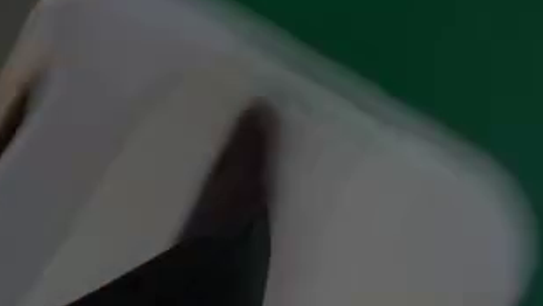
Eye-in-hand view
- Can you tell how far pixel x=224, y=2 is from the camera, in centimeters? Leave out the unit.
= 23.5
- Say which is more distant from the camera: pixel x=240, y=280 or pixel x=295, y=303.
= pixel x=295, y=303
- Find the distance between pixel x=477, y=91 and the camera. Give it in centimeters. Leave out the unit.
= 21.6
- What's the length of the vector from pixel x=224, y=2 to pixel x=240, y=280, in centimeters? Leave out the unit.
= 16.6
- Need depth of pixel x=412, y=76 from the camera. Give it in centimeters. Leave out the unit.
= 22.1
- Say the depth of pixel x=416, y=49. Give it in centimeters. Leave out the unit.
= 22.1
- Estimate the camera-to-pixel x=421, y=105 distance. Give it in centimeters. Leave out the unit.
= 21.9
